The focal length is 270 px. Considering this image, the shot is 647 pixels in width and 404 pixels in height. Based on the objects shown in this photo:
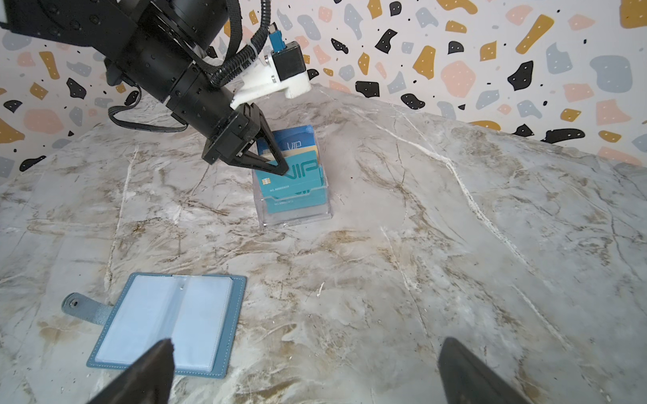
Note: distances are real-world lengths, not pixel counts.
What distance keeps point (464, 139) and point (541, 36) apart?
159 mm

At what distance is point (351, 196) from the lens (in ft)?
1.347

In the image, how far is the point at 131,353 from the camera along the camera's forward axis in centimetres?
27.7

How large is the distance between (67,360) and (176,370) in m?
0.138

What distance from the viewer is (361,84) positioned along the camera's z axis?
23.40 inches

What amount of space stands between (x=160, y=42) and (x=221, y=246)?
0.766 feet

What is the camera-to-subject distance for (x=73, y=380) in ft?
0.886

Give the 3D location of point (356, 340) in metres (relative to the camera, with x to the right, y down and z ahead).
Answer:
(0.034, 0.138, 0.288)

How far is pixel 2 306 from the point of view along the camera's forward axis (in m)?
0.322

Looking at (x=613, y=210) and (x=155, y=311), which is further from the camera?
(x=613, y=210)

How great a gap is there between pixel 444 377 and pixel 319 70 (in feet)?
2.077

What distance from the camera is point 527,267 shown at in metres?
0.333

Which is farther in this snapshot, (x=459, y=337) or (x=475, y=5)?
(x=475, y=5)

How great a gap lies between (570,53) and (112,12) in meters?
0.555

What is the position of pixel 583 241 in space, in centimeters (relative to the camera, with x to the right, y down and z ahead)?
(31.9, 4.6, 35.2)

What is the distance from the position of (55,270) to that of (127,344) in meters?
0.180

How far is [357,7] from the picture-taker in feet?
1.638

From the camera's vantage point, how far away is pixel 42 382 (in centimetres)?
26.9

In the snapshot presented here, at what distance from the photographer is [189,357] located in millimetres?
273

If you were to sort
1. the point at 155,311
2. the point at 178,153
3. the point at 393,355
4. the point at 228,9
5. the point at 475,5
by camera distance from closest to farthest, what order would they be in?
the point at 228,9
the point at 393,355
the point at 155,311
the point at 475,5
the point at 178,153

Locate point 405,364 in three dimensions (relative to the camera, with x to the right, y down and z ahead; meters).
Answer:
(0.081, 0.152, 0.274)

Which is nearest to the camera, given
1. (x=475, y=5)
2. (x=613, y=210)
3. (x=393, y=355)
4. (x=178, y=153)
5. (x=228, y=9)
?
(x=228, y=9)

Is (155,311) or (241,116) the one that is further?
(155,311)
